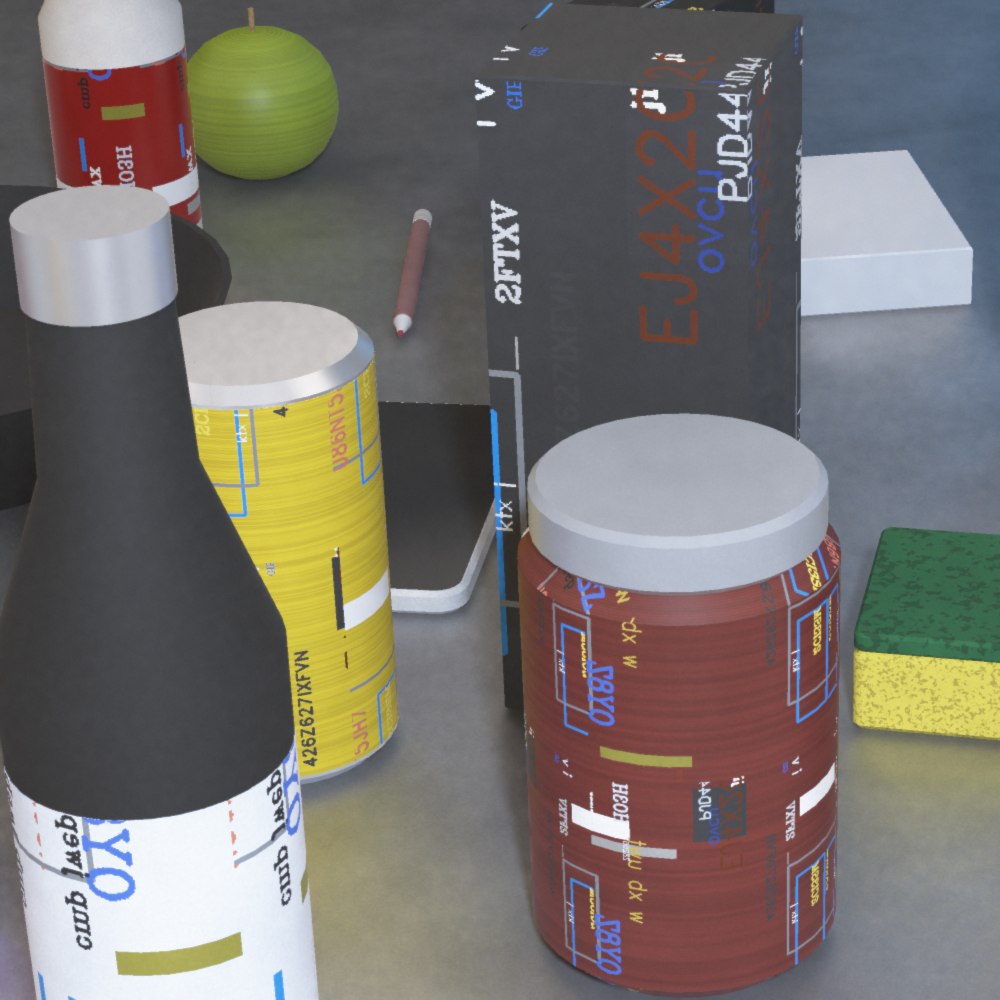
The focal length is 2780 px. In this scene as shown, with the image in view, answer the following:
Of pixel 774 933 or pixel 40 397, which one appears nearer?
pixel 40 397

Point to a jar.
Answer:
[681,702]

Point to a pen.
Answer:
(412, 271)

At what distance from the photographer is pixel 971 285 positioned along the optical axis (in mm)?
1062

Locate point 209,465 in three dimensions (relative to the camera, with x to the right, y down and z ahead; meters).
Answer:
(-0.076, -0.009, 0.727)

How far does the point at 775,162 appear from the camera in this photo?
2.440 ft

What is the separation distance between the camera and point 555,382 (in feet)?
2.477

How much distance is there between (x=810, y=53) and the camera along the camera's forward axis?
4.468ft

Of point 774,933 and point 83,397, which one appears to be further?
point 774,933

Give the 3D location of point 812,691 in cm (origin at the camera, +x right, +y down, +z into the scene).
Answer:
(7.3, 4.5, 65.0)

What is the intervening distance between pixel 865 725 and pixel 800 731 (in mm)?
139

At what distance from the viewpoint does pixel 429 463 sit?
939 millimetres

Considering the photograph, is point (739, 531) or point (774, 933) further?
point (774, 933)

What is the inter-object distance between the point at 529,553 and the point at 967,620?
6.90 inches

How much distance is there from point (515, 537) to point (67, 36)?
40.0 cm

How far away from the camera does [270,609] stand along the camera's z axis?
0.560 meters

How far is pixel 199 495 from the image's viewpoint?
543 millimetres

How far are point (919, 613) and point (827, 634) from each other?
13.9 centimetres

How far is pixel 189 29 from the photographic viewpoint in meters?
1.444
